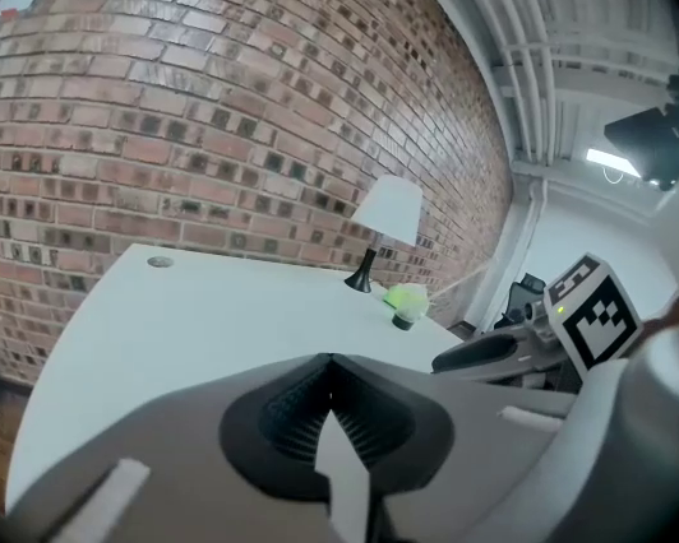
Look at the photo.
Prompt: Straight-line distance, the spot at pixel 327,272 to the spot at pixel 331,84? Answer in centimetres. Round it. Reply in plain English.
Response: roughly 61 cm

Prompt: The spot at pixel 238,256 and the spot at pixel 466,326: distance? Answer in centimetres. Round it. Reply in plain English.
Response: Roughly 343 cm.

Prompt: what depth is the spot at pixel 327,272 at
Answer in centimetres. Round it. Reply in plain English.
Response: Around 67 cm.

